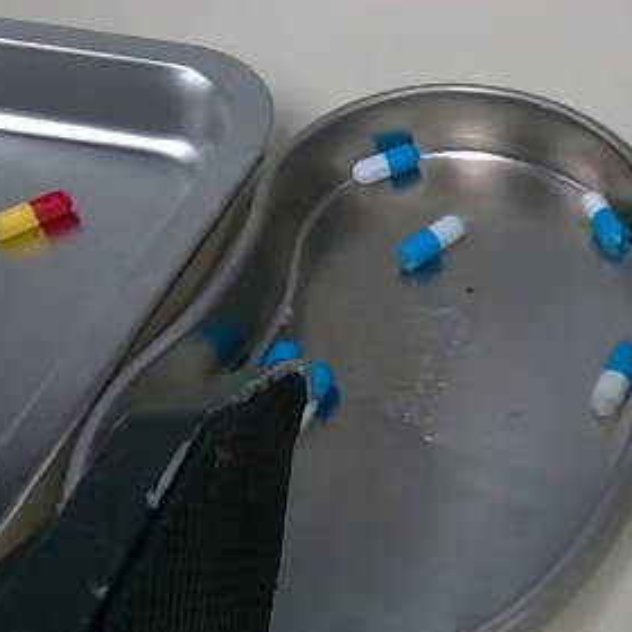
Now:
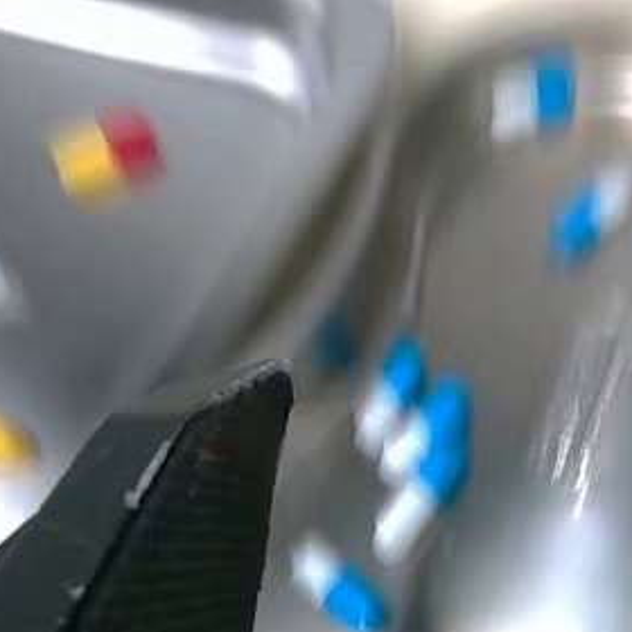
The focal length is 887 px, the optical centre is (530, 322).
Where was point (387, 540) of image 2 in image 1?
hidden
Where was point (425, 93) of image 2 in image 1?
[296, 153]
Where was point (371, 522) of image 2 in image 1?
hidden
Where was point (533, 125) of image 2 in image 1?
[388, 172]
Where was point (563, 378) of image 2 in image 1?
[413, 353]
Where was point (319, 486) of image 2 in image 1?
hidden
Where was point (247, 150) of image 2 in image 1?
[150, 206]
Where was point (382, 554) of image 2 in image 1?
hidden
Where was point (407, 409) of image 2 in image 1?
hidden
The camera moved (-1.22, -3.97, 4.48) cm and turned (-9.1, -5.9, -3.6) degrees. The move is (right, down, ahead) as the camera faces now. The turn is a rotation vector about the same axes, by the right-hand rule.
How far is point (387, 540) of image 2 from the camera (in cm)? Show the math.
Match in image 1: hidden, so can't triangulate
Depth ≈ 15.9 cm
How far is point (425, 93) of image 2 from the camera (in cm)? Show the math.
Match in image 1: (296, 153)
Lens distortion: small
Corrected for the turn = (296, 153) rotated by (9.1, 5.9, 3.6) degrees = (399, -6)
Shift in y = -6 - 93 = -99 px
Pixels from centre = -6 - 322 = -328 px
Depth = (focal length * move down - pixels from centre * move ahead) / shift = (887 * (-3.97) - (-328) * 4.48) / (-99) = (-3521.39 - (-1469.44)) / (-99) = -2051.95 / (-99) = 20.7 cm
